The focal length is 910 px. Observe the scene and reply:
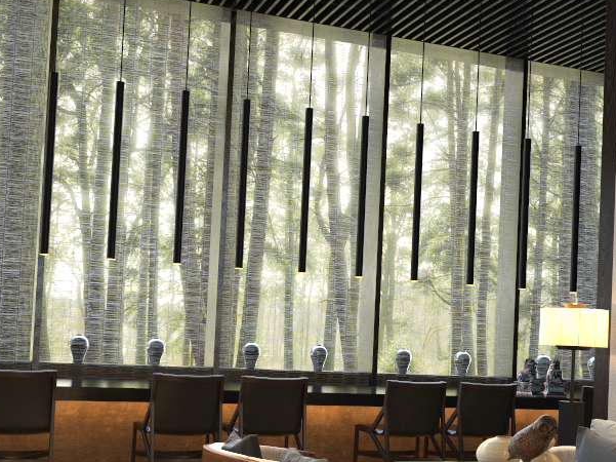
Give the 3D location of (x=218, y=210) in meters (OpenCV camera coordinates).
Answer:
(-0.78, -0.17, 7.99)

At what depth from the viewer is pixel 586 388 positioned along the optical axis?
671 centimetres

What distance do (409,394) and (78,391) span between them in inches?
87.8

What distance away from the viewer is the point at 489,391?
6.40 m

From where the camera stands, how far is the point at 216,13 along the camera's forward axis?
8.27 m

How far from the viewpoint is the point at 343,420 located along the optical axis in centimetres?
686

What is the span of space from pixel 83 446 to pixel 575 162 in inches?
184

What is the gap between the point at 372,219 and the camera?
8486 mm

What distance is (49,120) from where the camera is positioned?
636cm

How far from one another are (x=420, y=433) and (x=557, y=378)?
5.34ft

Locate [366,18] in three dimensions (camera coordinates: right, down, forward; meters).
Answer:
(0.54, -1.94, 8.55)

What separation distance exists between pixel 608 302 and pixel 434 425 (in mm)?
1651

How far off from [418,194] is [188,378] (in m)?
2.61

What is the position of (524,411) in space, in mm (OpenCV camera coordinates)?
(1792, 1489, 7408)

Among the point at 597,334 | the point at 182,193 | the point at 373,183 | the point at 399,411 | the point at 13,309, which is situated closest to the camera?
the point at 597,334

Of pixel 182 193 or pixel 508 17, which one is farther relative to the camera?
pixel 508 17

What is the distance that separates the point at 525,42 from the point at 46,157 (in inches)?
185

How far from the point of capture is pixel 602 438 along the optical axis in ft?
14.4

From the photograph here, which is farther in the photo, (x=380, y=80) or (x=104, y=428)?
(x=380, y=80)

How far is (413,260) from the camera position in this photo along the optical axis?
722 centimetres

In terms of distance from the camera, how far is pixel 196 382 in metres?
5.67

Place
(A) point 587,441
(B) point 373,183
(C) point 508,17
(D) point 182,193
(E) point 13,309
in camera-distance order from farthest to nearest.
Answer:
(E) point 13,309 → (B) point 373,183 → (C) point 508,17 → (D) point 182,193 → (A) point 587,441

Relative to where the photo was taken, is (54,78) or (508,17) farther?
(508,17)
